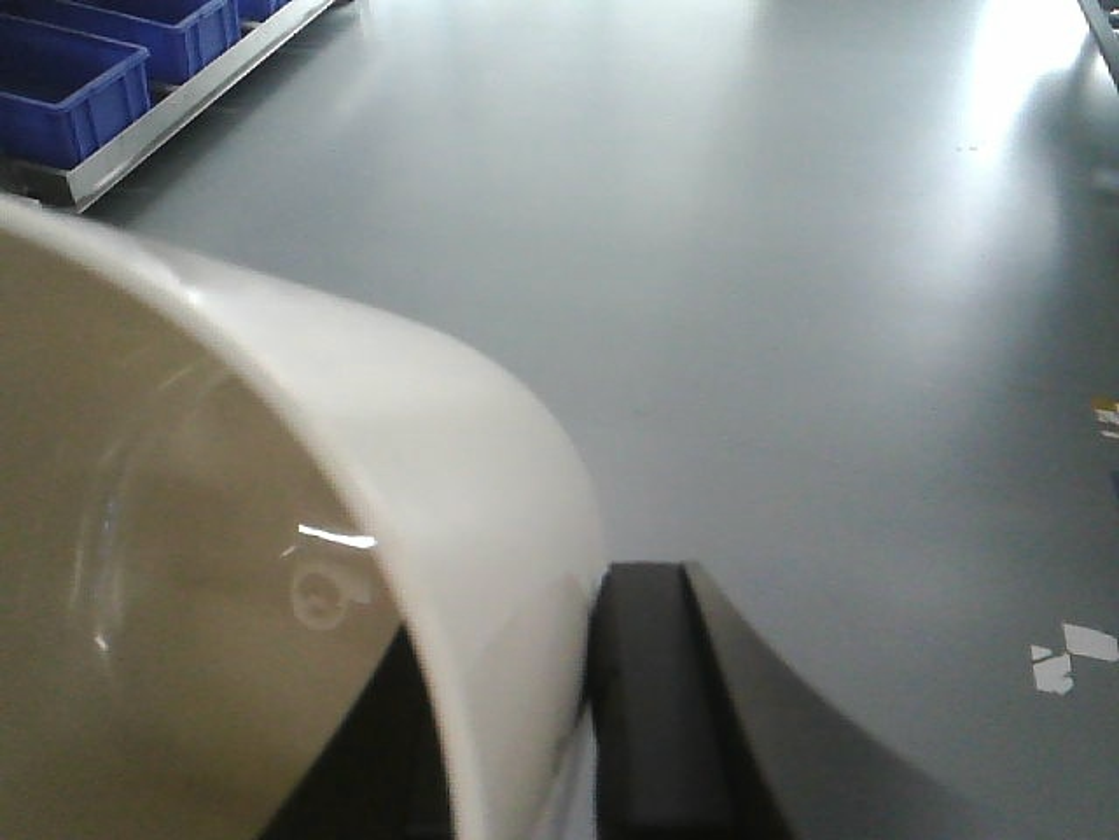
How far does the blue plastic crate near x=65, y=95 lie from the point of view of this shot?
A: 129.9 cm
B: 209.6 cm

B

